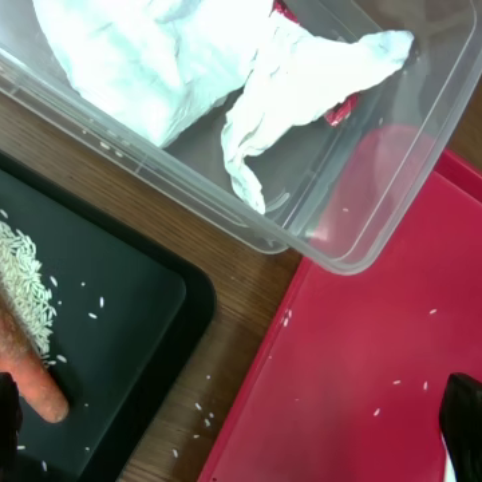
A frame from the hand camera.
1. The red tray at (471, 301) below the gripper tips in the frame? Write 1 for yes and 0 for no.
0
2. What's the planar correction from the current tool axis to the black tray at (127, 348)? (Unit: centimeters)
7.0 centimeters to the left, 11.8 centimeters down
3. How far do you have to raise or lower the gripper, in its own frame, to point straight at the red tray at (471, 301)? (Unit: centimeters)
13.8 centimeters down
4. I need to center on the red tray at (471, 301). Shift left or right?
Right
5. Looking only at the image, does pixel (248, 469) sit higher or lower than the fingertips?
Lower
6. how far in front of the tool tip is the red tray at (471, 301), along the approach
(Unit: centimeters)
24.1 centimeters
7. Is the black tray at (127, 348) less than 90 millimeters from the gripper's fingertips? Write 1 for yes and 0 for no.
0
